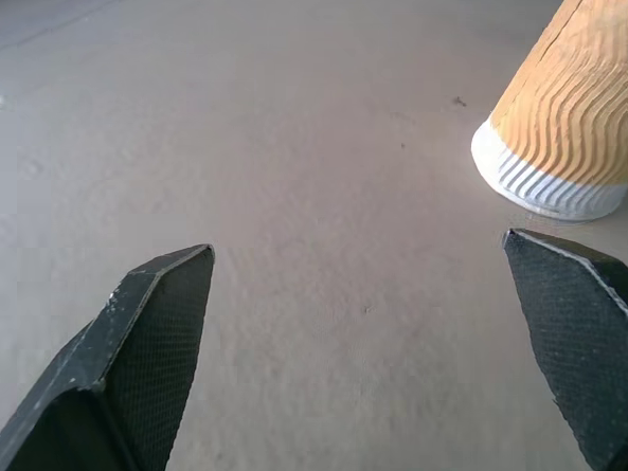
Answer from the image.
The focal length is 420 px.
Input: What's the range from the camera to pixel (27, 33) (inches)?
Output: About 8.4 inches.
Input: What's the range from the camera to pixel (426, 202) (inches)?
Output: About 6.5 inches.
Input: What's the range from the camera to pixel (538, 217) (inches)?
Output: About 6.6 inches.
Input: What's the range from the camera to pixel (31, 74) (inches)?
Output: About 7.5 inches.
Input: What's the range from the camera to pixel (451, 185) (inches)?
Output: About 6.8 inches.
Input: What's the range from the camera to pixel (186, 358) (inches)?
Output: About 3.3 inches.
